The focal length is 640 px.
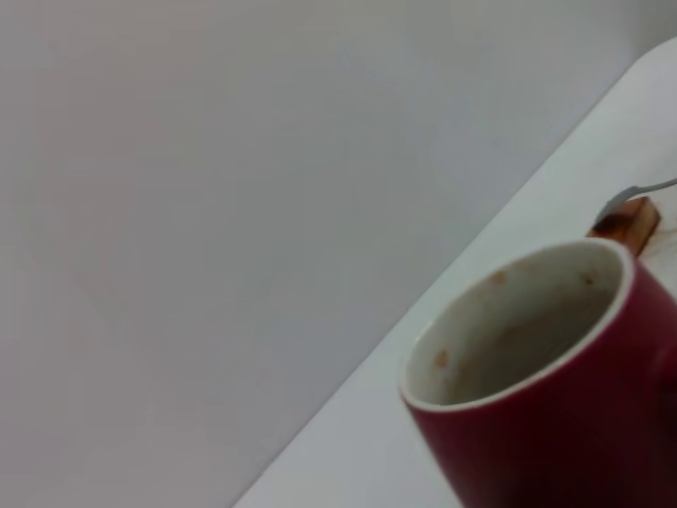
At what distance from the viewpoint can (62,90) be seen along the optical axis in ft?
1.328

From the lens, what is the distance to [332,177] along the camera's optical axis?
506mm

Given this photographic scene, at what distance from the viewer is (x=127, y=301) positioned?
423mm

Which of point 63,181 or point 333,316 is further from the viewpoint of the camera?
point 333,316

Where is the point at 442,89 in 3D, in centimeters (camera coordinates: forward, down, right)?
(56.4, -14.6, 9.7)

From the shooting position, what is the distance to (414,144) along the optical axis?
54.7 centimetres

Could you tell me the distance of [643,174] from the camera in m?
0.475

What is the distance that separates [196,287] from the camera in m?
0.448

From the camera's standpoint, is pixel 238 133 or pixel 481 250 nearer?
pixel 238 133

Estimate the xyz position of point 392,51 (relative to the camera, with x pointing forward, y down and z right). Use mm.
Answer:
(538, -171, 51)

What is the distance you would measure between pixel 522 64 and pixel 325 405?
0.368 metres

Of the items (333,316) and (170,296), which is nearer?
(170,296)

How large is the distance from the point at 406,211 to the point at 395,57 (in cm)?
12.8

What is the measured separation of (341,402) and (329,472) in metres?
0.079

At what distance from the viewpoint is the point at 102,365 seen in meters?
0.414

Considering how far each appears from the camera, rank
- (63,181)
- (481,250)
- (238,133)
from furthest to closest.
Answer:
(481,250) > (238,133) > (63,181)

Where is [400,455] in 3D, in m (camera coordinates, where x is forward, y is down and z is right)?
(0.380, 0.117, 0.040)

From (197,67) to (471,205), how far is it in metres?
0.267

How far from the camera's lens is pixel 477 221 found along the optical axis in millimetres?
582

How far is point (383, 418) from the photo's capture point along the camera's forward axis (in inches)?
16.81

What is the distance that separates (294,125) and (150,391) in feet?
0.718

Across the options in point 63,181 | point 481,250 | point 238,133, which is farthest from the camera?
point 481,250

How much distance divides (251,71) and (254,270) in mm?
146
